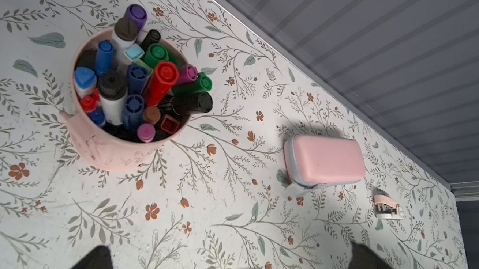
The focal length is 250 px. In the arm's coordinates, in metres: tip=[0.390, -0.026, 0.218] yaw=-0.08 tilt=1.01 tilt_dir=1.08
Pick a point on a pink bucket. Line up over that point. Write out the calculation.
Pink bucket: at (110, 153)
Going straight down, the gripper lands at: (123, 243)
Gap right in the picture ≈ -0.035 m
Gap up in the picture ≈ 0.062 m
Picture right, in the arm's axes = (cos(yaw), sin(yaw)) = (cos(-0.08), sin(-0.08)) = (0.997, -0.080)
Picture up, in the arm's axes = (-sin(yaw), cos(yaw)) = (0.080, 0.997)
Move = gap right · picture right + gap up · picture up = -0.035 · (0.997, -0.080) + 0.062 · (0.080, 0.997) = (-0.030, 0.065) m
Goal = tip + move = (0.390, -0.026) + (-0.030, 0.065) = (0.360, 0.039) m
Distance to move = √((-0.030)² + 0.065²) = 0.072 m
Already lined up (within 0.02 m)? 0.072 ≥ 0.02, so no
